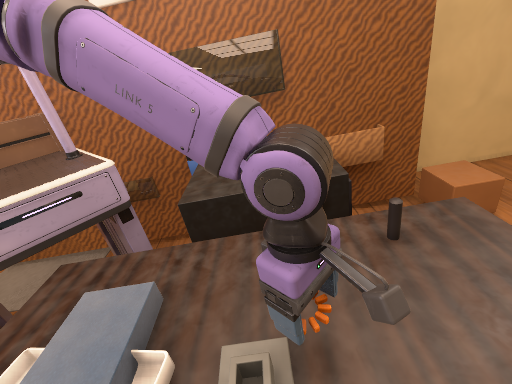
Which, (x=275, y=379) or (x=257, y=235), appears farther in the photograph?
(x=257, y=235)

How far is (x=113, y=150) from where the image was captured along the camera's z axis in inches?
63.89

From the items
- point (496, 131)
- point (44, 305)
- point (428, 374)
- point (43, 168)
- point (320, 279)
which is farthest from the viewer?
point (496, 131)

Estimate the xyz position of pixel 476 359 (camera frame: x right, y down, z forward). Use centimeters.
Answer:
(27.4, 20.8, 30.8)

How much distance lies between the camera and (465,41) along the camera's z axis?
177.0cm

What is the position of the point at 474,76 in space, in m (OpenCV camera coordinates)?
(1.655, -0.875, 1.877)

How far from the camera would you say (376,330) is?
361 mm

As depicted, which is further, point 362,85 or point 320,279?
point 362,85

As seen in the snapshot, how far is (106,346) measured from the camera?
0.363 m

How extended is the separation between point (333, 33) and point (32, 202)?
151.9cm

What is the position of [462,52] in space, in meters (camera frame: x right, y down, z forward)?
(1.501, -1.014, 1.802)

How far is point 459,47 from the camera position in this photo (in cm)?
178.7

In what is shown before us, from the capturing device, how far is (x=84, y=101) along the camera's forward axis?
4.865 ft

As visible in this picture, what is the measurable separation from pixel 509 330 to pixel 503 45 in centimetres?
240.2

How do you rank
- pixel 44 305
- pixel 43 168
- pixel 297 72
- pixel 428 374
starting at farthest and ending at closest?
pixel 297 72, pixel 43 168, pixel 44 305, pixel 428 374

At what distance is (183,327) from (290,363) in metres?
0.193

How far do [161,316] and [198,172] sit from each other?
0.502 m

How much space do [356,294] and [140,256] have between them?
506mm

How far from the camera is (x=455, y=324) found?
34.8 centimetres

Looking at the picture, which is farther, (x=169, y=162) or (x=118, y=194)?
(x=169, y=162)

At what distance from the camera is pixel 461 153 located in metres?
2.156

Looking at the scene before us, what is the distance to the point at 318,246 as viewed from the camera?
9.56 inches

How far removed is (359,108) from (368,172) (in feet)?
1.497
